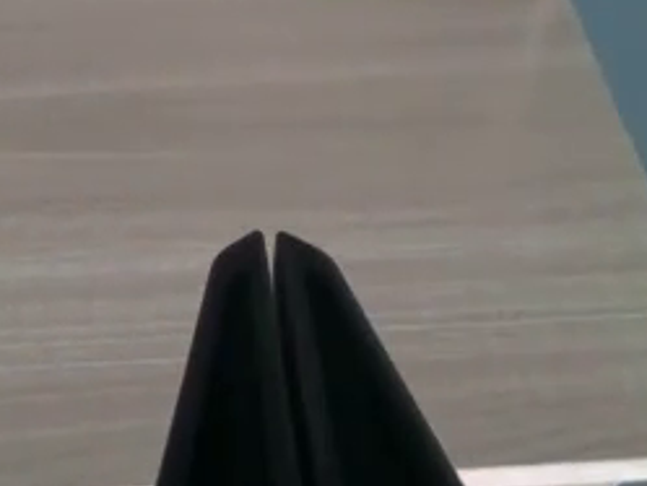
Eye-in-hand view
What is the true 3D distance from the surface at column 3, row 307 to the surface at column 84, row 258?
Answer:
approx. 0.050 m
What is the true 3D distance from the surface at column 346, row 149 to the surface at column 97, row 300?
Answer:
approx. 0.173 m
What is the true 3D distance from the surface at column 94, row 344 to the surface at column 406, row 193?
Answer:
approx. 0.195 m
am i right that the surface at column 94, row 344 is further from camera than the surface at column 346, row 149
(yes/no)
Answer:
no
